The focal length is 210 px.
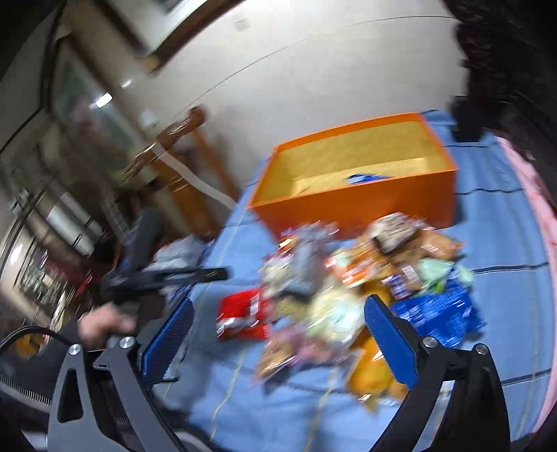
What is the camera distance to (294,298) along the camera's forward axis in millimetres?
243

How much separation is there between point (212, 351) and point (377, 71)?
721mm

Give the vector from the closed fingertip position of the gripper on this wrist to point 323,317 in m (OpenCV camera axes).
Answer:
(0.045, 0.048, 0.081)

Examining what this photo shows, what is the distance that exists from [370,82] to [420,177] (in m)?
0.381

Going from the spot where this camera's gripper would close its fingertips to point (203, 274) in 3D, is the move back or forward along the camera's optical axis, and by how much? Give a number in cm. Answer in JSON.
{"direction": "forward", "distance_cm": 10.8}

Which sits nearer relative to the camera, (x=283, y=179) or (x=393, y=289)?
(x=393, y=289)

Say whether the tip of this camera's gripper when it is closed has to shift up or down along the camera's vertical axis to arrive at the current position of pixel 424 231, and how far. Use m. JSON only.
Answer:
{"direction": "up", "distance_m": 0.044}

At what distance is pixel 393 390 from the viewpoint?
0.162 metres

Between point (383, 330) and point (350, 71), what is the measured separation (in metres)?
0.577

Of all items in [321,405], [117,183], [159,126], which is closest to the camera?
[321,405]

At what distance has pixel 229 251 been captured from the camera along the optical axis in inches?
19.08

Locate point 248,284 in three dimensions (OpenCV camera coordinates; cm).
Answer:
(-5.9, 9.1, 39.9)

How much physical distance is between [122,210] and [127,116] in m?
0.735

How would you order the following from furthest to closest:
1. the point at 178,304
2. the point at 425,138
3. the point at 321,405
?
the point at 425,138 > the point at 321,405 > the point at 178,304

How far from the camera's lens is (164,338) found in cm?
7.5

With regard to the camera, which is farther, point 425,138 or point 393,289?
point 425,138

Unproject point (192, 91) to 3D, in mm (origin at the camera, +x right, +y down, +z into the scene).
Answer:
(-297, -496, 568)

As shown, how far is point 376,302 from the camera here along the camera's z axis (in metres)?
0.097

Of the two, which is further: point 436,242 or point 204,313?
point 204,313

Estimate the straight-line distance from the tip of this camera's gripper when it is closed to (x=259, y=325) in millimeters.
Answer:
205

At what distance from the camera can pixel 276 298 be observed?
0.249 metres

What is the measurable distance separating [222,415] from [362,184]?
40.4 cm

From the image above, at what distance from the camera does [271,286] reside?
0.296 m

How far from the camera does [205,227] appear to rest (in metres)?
0.888

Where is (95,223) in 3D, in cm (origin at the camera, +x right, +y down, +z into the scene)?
(-178.4, -13.2, 151.3)

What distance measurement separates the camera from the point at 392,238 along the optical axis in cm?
24.0

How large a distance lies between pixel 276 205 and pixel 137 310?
24.5 cm
